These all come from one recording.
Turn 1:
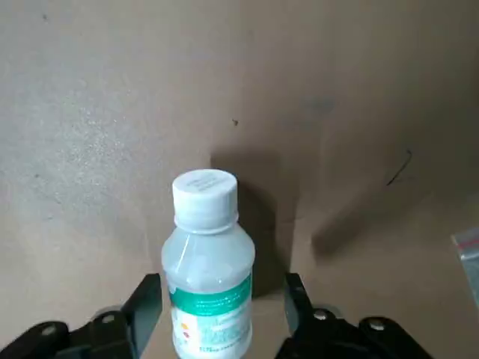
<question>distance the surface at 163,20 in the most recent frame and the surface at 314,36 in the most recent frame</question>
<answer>I'd say 6.5 cm.</answer>
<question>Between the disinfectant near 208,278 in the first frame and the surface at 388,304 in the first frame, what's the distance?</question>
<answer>Around 12.5 cm, point to point.</answer>
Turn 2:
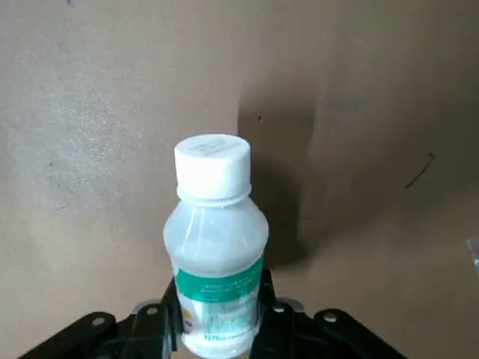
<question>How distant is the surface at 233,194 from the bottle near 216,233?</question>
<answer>Close to 1.5 cm.</answer>
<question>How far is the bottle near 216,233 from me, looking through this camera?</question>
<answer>10.4 cm, roughly.</answer>
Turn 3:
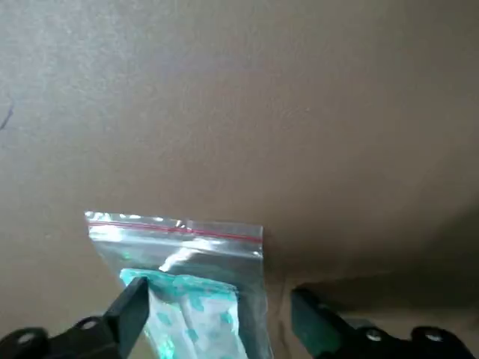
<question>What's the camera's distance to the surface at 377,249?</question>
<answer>Around 11.3 cm.</answer>
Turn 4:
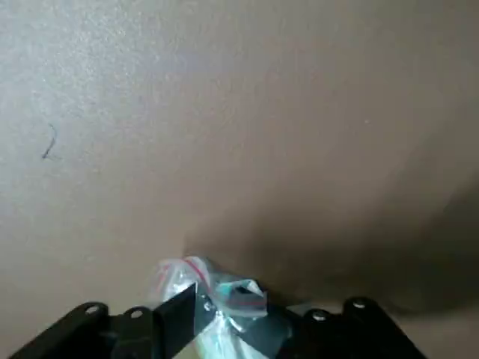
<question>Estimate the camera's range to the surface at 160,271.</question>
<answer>I'd estimate 15.0 cm.</answer>
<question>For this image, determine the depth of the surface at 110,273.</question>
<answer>It's 16.3 cm away.</answer>
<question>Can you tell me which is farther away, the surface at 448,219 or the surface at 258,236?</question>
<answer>That's the surface at 258,236.</answer>
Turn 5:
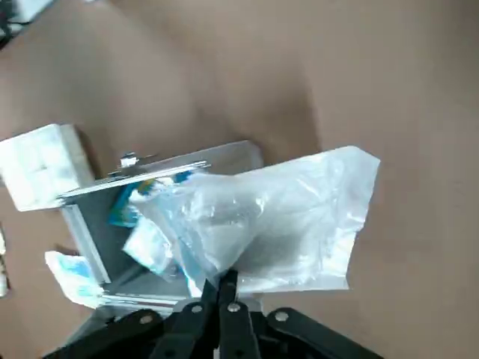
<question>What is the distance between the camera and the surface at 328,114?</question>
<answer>31.6 cm, roughly.</answer>
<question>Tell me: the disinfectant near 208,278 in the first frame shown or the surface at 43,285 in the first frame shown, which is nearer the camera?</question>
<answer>the disinfectant near 208,278 in the first frame shown</answer>
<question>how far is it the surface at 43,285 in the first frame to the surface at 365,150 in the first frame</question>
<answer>~22.0 cm</answer>
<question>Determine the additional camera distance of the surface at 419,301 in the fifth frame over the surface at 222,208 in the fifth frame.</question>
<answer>About 19.9 cm.</answer>
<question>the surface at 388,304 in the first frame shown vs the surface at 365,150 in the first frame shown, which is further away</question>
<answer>the surface at 388,304 in the first frame shown</answer>
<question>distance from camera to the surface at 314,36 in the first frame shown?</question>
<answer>That's 12.3 cm.</answer>
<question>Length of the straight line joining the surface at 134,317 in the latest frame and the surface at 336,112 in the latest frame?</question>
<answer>Straight line: 28.1 cm.</answer>
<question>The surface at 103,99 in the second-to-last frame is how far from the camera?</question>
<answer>Estimated at 10.0 cm.</answer>
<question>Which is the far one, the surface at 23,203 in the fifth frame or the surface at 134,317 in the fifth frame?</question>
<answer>The surface at 23,203 in the fifth frame, by depth.</answer>
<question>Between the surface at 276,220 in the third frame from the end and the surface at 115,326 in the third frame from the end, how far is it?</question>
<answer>Looks like 7.3 cm.</answer>
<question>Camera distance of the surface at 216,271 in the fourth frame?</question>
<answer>I'd say 13.9 cm.</answer>
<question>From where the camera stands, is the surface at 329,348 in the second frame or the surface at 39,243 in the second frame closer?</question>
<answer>The closer one is the surface at 329,348 in the second frame.</answer>
